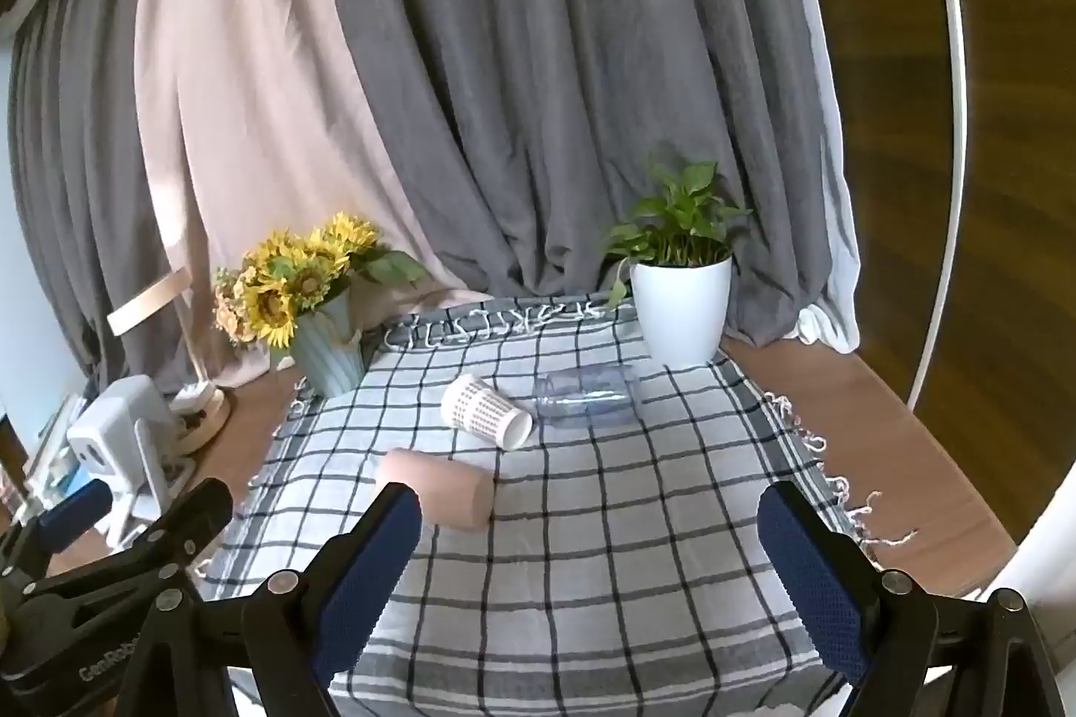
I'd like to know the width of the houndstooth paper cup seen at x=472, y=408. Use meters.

0.06 meters wide.

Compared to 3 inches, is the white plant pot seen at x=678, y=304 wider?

Yes.

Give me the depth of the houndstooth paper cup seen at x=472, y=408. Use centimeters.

It's 52 centimeters away.

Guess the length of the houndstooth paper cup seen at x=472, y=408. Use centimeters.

My estimate is 11 centimeters.

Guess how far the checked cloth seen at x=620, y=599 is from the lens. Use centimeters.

The checked cloth seen at x=620, y=599 sits about 35 centimeters away.

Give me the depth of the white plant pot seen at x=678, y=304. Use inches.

23 inches.

